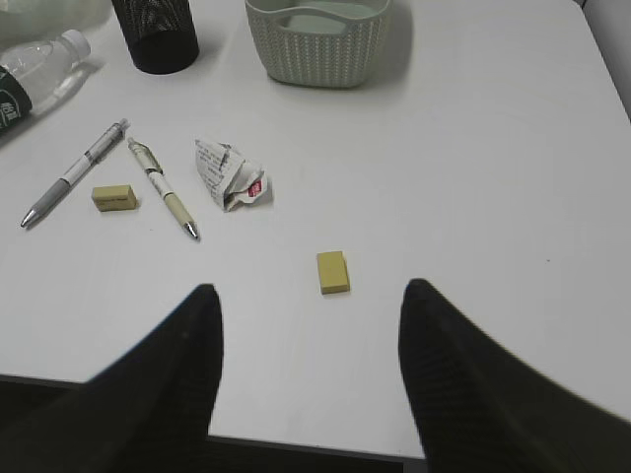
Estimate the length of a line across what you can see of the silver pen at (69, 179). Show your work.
Physical size ≈ 14.7 cm
Edge pixels: (22, 227), (128, 121)
Apparent size = √((128 - 22)² + (227 - 121)²) = 150 px
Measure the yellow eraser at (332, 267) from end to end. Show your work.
Physical size ≈ 3.2 cm
Edge pixels: (330, 253), (336, 292)
Apparent size = √((336 - 330)² + (292 - 253)²) = 39 px
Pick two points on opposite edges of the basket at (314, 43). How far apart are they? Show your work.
Physical size ≈ 13.2 cm
Edge pixels: (255, 43), (384, 43)
Apparent size = 384 - 255 = 129 px
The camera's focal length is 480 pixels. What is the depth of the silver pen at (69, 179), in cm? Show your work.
Depth = focal length · physical size / apparent size = 480 · 14.7 / 150 = 47.0 cm
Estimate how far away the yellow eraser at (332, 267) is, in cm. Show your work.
Depth = focal length · physical size / apparent size = 480 · 3.2 / 39 = 39.4 cm
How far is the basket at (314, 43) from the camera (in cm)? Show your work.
Depth = focal length · physical size / apparent size = 480 · 13.2 / 129 = 49.1 cm
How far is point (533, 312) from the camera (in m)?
0.36
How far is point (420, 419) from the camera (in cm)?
10.7
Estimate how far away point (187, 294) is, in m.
0.38
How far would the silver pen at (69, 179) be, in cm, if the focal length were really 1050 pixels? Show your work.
Depth = focal length · physical size / apparent size = 1050 · 14.7 / 150 = 102.9 cm
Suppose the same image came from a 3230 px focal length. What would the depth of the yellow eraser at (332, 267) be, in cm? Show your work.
Depth = focal length · physical size / apparent size = 3230 · 3.2 / 39 = 265.0 cm
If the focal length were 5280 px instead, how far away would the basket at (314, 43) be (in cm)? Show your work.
Depth = focal length · physical size / apparent size = 5280 · 13.2 / 129 = 540.3 cm
